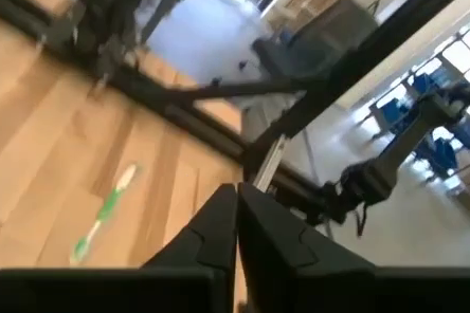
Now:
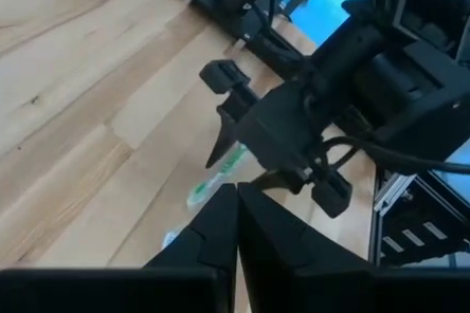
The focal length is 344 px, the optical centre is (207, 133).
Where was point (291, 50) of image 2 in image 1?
[152, 82]
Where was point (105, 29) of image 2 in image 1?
out of view
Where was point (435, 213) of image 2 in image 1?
[295, 200]
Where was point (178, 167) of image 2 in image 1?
[54, 228]
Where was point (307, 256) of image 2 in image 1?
on the gripper
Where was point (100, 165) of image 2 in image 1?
out of view
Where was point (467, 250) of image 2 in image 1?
[322, 223]
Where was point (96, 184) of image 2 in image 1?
out of view
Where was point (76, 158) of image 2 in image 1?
out of view
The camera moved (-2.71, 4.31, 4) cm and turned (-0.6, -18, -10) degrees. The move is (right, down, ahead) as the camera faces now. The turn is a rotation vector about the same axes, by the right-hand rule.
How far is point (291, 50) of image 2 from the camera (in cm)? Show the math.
Match in image 1: (152, 82)
Lens distortion: small
With the camera's turn undone = (152, 82) rotated by (0.6, 18, 10) degrees = (271, 79)
Shift in y = 79 - 50 = 29 px
Pixels from centre = 79 - 133 = -54 px
Depth = (focal length · move down - pixels from centre · move ahead) / shift = (344 · 4.31 - (-54) · 4) / 29 = (1482.64 - (-216)) / 29 = 1698.64 / 29 = 58.6 cm
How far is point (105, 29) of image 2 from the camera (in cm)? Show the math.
Match in image 1: out of view, so can't triangulate
Depth by eye ≈ 41.7 cm
